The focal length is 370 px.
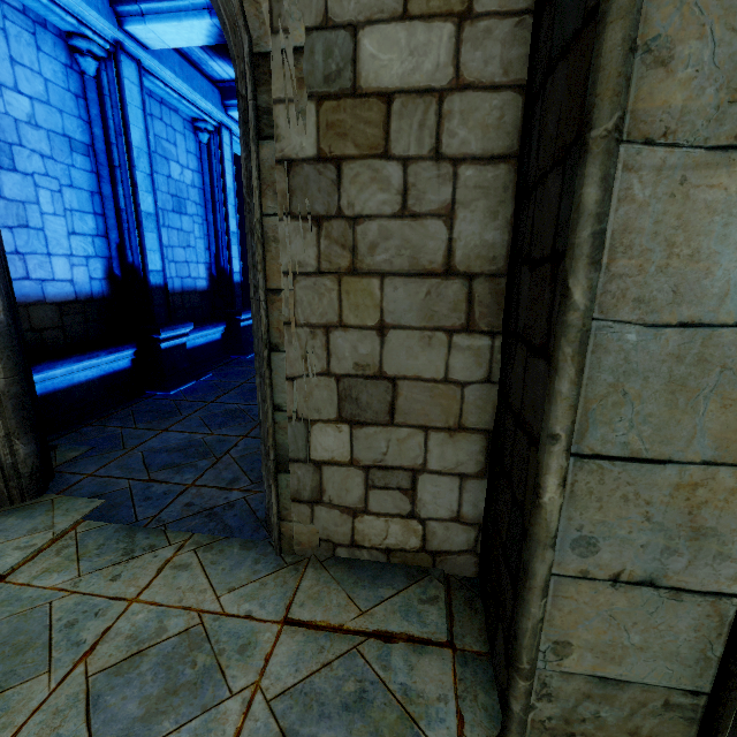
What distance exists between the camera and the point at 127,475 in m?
4.06

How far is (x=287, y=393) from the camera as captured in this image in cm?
262

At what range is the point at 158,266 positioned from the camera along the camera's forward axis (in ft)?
22.8

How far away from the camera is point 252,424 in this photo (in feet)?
17.9

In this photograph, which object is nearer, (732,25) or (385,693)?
(732,25)

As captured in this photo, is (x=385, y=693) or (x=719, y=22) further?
(x=385, y=693)

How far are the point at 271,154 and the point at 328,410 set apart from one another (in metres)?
1.67

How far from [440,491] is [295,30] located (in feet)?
9.78

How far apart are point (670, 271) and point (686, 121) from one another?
16.6 inches

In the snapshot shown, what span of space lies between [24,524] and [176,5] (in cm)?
703

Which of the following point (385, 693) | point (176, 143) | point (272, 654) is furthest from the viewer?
point (176, 143)

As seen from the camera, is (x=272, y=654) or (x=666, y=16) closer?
(x=666, y=16)

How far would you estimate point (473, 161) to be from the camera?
210 cm

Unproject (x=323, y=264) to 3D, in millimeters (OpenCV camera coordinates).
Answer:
(-292, -669, 2365)

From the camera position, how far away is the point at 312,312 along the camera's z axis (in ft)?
8.03

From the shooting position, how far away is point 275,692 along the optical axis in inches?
78.4

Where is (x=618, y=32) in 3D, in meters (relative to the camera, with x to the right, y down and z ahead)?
(0.69, -0.93, 1.02)

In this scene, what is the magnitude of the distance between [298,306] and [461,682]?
7.94ft

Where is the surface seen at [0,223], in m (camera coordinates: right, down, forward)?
(-4.66, -1.83, 4.66)

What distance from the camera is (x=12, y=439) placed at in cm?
340

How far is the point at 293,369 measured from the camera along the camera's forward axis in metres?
2.57

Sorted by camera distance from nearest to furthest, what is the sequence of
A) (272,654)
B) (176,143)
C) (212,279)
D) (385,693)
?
(385,693), (272,654), (176,143), (212,279)

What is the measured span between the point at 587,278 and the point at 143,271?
24.2ft
